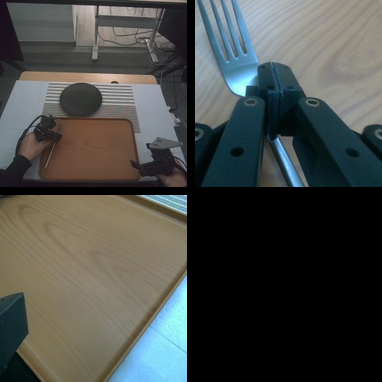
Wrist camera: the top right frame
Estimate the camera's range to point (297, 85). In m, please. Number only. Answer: 0.087
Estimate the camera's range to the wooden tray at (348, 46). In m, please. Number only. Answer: 0.133
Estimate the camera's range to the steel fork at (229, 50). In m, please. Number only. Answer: 0.098
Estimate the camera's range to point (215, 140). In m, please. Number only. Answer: 0.063
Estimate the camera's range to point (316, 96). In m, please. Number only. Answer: 0.121
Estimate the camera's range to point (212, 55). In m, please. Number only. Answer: 0.096
